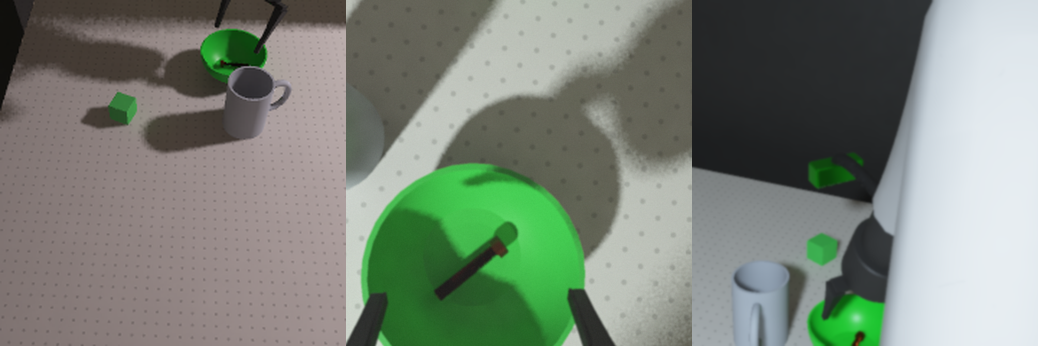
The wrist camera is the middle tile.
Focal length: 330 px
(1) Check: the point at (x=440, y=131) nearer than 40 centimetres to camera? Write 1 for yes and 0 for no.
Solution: 1
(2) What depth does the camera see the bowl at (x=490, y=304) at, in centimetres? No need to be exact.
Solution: 20 centimetres.
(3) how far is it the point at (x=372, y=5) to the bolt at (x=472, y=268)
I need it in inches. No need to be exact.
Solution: 7 inches or so.
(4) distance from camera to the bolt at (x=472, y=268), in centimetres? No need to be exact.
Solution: It's about 19 centimetres away.
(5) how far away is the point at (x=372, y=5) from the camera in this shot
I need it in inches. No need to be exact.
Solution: 8 inches or so.
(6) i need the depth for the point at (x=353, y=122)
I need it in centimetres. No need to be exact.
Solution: Around 14 centimetres.
